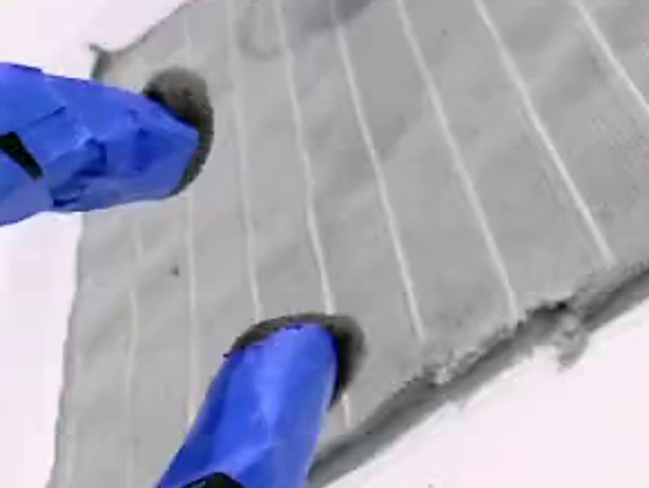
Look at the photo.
Operator: depth from camera for pixel <85, 330>
Answer in m.
Robot: Roughly 0.345 m.
Operator: How far back from the lens is pixel <594, 388>? Answer in m.
Robot: The camera is 0.204 m from pixel <594, 388>.
Operator: Ranking pixel <473, 143> and pixel <186, 315> by distance from the camera, which comes out farther?
Robot: Pixel <186, 315> is the more distant one.
Operator: Distance of pixel <65, 411> from the lens? Answer in m.
Robot: 0.326 m from the camera.
Operator: Please tell me the depth of pixel <398, 159> as seen from the camera. Answer in m.
Robot: 0.286 m, roughly.
